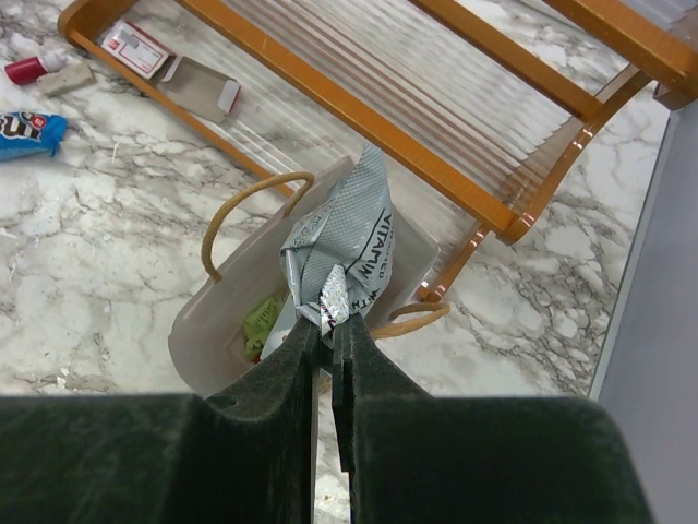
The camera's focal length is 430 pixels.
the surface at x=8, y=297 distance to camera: 414 mm
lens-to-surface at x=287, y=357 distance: 98 mm
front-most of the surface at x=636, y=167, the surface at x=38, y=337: the surface at x=38, y=337
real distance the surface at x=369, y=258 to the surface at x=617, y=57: 603 mm
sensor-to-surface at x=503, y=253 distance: 475 mm
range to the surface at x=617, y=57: 551 mm
